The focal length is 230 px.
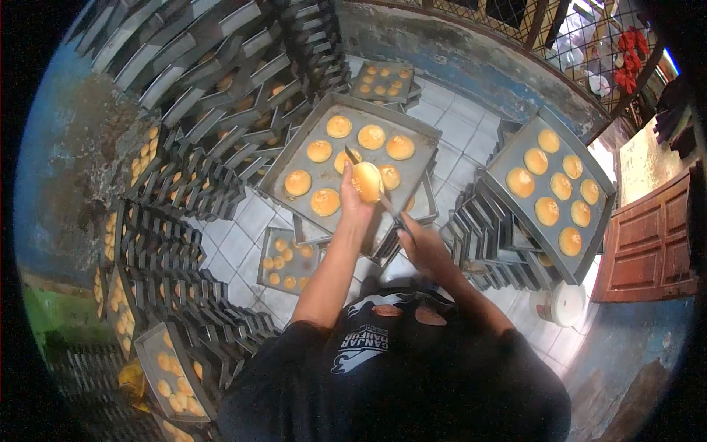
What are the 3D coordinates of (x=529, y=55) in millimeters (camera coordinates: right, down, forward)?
(1017, -977, 796)

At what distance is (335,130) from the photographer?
29.15 inches

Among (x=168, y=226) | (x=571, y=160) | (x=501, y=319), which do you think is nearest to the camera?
(x=501, y=319)

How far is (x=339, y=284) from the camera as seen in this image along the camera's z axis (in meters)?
0.427

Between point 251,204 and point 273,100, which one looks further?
point 251,204

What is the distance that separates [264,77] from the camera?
617mm

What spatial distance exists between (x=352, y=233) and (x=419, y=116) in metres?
1.628

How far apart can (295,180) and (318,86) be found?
45.04 inches

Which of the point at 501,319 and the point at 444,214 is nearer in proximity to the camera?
the point at 501,319

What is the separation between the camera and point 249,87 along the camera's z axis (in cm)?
61.0

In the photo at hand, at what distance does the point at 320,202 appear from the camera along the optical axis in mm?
663

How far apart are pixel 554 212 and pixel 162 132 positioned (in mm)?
1812

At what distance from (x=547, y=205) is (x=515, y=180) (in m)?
0.129

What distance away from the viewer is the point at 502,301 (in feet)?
4.290

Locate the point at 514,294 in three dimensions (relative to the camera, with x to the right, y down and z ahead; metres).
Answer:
(1.032, 0.513, 1.199)

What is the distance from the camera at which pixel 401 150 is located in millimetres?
674

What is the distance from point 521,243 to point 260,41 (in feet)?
3.361

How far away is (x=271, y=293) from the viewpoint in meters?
1.431

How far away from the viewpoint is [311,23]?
1061mm

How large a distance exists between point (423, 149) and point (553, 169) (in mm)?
513

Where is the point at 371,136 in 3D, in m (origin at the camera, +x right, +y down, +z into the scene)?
(0.036, -0.258, 0.692)

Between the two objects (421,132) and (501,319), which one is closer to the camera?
(501,319)

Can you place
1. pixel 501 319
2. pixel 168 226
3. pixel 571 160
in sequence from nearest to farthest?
pixel 501 319 < pixel 571 160 < pixel 168 226
